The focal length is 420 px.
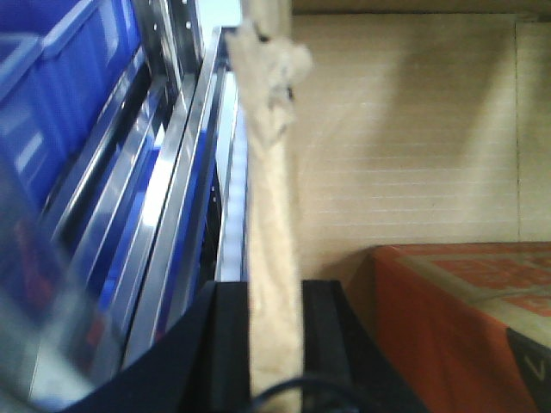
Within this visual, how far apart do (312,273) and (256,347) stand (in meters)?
0.198

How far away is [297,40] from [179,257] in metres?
0.314

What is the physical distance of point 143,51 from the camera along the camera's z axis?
86.8 centimetres

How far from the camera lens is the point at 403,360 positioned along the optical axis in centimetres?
24.3

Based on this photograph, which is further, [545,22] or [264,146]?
[545,22]

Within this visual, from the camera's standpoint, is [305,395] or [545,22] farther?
[545,22]

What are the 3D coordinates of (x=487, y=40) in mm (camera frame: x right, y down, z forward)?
(137, -92, 265)

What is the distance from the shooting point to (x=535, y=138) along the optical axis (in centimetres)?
27.1

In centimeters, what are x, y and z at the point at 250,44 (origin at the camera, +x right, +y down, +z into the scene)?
(-0.3, -2.5, 7.4)

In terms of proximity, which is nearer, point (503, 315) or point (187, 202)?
point (503, 315)

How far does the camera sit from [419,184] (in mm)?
269

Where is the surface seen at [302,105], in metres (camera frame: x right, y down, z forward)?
(0.023, -0.052, 0.267)

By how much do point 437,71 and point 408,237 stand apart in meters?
0.105

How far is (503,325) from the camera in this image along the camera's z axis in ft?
0.501

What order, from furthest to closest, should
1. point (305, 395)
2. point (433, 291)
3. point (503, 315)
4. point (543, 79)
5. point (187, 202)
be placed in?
point (187, 202), point (543, 79), point (433, 291), point (503, 315), point (305, 395)

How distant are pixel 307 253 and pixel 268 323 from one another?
0.196 metres

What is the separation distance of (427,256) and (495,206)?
0.245ft

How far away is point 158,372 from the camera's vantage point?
7.3cm

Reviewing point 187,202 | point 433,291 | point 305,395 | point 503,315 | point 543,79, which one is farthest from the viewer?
point 187,202

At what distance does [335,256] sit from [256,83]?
210 millimetres

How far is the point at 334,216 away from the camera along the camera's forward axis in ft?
0.881

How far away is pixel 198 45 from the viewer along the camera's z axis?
83.9cm

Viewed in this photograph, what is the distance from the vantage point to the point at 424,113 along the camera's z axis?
269mm
